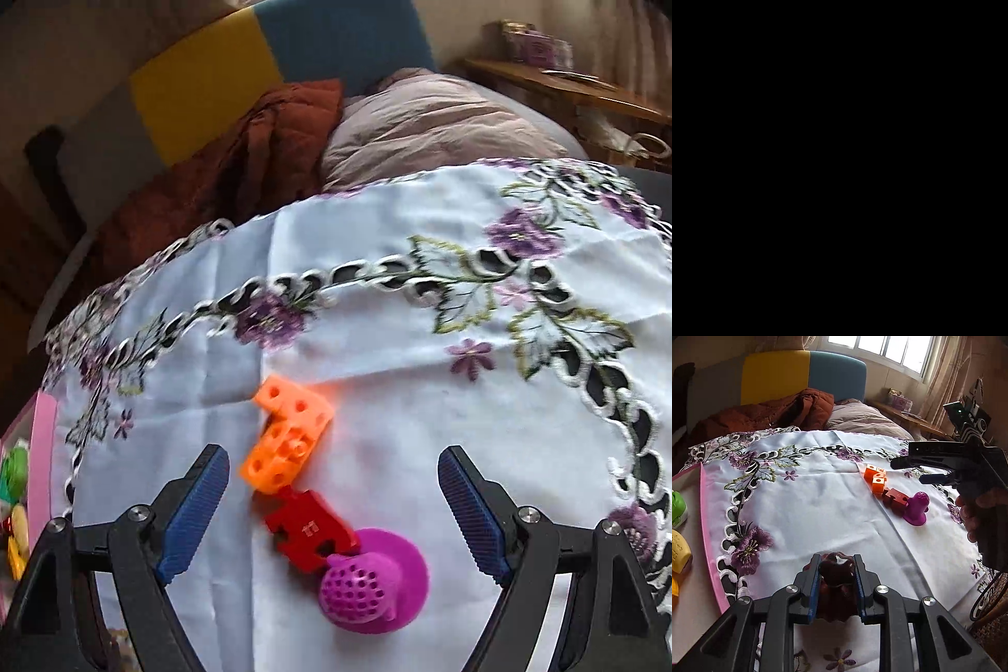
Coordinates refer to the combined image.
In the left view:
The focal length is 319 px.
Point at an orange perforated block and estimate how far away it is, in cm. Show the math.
Pixel: (286, 435)
Opposite edges: (252, 488), (305, 385)
Apparent size = sqrt((305 - 252)^2 + (488 - 385)^2) = 116 px
Actual size ≈ 6.2 cm
Distance from the camera = focal length * actual size / apparent size = 319 * 6.2 / 116 = 17.1 cm
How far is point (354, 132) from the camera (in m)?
0.405
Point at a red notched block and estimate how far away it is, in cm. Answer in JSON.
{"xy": [309, 530], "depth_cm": 13.7}
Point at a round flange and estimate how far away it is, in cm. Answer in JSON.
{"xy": [371, 588], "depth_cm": 9.5}
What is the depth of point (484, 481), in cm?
8.7
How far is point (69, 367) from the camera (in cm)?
30.4
